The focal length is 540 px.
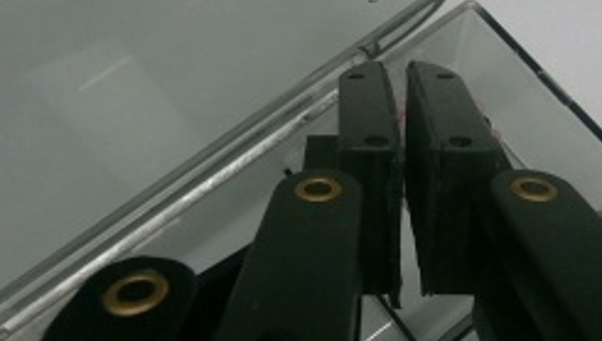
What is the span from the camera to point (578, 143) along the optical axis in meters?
0.159

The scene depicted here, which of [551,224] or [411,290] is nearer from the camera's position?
[551,224]

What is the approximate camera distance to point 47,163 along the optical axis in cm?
18.3

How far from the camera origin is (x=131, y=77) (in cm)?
18.7

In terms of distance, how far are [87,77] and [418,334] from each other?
0.137m

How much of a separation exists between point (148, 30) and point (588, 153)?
153mm

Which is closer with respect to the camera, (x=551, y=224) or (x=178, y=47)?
(x=551, y=224)

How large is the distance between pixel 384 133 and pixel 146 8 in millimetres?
137

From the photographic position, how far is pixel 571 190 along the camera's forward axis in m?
0.074

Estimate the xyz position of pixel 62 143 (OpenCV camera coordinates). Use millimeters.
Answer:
(-77, -9, 184)

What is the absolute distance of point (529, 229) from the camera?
0.067 meters

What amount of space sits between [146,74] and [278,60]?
4.6cm

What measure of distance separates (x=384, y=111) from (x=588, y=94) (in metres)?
0.104

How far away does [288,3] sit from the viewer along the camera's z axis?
0.187m

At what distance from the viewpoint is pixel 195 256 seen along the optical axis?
0.166 metres

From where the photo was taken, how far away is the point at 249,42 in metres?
0.185

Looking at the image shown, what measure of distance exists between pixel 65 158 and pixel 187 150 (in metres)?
0.041

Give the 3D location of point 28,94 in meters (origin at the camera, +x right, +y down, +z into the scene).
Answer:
(-0.092, -0.026, 0.191)

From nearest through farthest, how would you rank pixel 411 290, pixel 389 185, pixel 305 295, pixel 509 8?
1. pixel 305 295
2. pixel 389 185
3. pixel 411 290
4. pixel 509 8

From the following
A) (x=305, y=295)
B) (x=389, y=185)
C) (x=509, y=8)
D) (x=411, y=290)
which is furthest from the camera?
(x=509, y=8)

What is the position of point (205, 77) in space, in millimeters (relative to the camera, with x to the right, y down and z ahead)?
(-32, -32, 183)

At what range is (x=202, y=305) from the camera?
6.8 centimetres

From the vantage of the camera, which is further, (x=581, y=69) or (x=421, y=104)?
(x=581, y=69)
